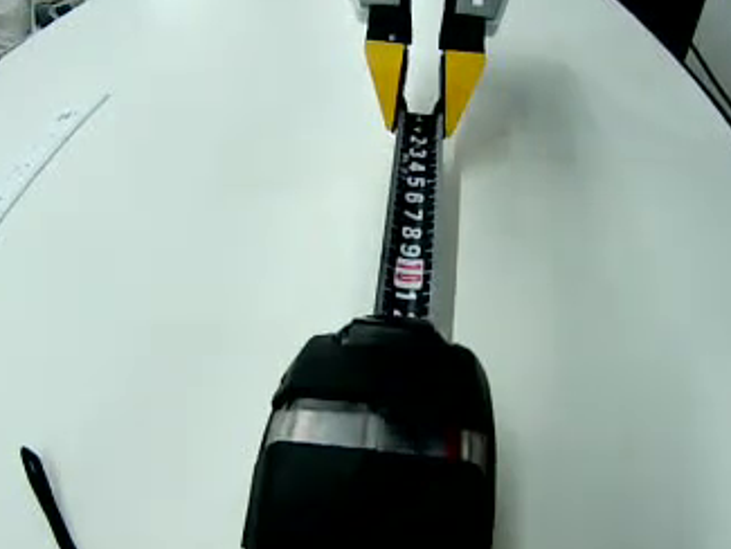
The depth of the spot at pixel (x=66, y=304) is 22 cm.
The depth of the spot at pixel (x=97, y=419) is 17 cm.
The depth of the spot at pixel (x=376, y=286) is 20 cm.
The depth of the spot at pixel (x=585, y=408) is 16 cm.
